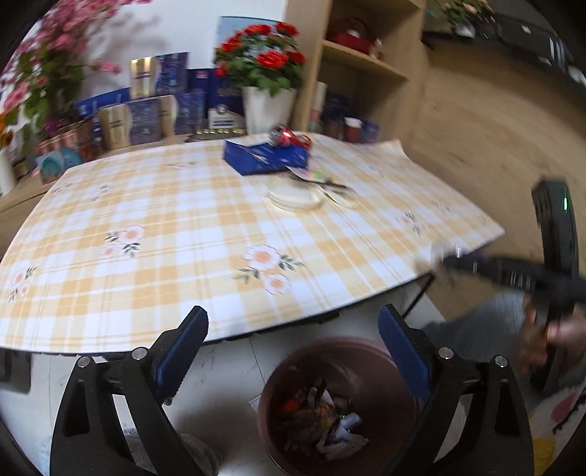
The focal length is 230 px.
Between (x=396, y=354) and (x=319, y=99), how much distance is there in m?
0.784

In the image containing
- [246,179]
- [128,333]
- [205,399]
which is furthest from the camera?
[205,399]

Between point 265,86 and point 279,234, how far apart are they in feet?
1.516

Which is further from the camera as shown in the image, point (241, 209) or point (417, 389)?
point (241, 209)

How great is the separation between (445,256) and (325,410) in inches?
15.72

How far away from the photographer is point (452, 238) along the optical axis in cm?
35.2

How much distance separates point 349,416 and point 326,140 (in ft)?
2.558

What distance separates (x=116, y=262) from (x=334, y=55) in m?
0.893

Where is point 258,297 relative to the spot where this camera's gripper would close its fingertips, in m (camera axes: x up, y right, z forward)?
(-0.015, -0.030, 0.072)

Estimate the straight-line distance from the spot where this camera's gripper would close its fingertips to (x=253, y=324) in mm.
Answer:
67

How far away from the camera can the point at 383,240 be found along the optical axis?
30.5 centimetres

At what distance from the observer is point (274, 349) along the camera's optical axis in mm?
647

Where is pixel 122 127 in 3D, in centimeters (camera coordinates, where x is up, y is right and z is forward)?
(40.5, -58.7, 54.2)

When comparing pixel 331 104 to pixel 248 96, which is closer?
pixel 248 96

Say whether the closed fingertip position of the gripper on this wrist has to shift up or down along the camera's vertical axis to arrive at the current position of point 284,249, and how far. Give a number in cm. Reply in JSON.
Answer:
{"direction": "up", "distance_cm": 2.7}

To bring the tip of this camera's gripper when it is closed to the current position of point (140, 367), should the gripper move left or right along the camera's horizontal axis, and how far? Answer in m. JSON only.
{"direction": "left", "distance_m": 0.053}

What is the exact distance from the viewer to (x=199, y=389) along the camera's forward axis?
0.499m

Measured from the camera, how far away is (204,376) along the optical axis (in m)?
0.535

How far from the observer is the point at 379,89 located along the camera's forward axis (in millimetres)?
787

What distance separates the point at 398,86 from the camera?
69.0 centimetres

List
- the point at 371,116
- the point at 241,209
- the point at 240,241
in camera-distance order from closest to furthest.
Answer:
1. the point at 240,241
2. the point at 241,209
3. the point at 371,116

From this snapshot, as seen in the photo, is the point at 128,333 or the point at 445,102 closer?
the point at 128,333

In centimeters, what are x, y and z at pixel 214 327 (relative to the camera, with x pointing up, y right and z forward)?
(-6.9, -6.3, 17.1)

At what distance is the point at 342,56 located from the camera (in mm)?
588

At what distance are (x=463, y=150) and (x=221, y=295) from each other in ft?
3.031

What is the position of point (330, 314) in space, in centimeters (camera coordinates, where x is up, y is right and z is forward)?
(-6.9, 3.7, 20.8)

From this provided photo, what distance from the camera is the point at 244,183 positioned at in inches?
14.73
